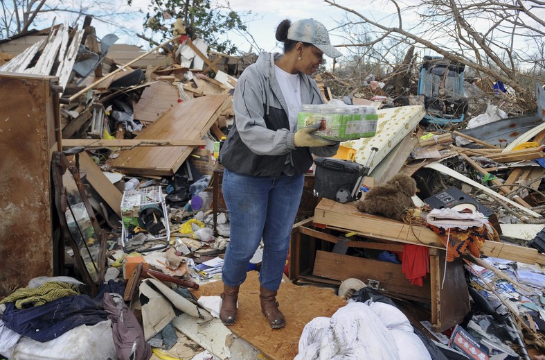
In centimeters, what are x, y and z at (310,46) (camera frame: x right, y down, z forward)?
(20, -68, 208)

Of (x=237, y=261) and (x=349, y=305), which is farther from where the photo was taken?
(x=237, y=261)

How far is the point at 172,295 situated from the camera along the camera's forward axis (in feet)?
8.90

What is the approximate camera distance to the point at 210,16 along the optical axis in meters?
14.7

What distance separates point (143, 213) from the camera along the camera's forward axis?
4.74 m

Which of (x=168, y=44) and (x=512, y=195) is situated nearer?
(x=512, y=195)

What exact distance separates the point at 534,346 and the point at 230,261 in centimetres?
203

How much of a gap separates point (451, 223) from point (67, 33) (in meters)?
6.76

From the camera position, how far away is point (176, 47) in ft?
34.0

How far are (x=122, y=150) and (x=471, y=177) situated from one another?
507 cm

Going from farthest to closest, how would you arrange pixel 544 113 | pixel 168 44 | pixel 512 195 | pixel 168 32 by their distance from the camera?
1. pixel 168 32
2. pixel 168 44
3. pixel 544 113
4. pixel 512 195

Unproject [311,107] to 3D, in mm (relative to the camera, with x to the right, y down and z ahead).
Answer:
(197, -363, 2023)

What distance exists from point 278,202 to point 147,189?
3.21 m

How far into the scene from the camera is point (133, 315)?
2.55 metres

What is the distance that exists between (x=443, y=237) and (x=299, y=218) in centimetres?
168

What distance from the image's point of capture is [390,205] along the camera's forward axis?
309cm

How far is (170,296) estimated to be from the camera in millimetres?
2712

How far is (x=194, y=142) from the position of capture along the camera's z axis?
5204mm

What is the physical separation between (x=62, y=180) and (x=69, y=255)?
2.07ft

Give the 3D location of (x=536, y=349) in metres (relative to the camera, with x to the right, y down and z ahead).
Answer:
(1.67, 1.07, 2.62)

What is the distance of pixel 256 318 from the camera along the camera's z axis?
8.81 feet

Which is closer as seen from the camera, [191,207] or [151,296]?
[151,296]

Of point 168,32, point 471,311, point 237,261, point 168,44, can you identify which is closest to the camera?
point 237,261
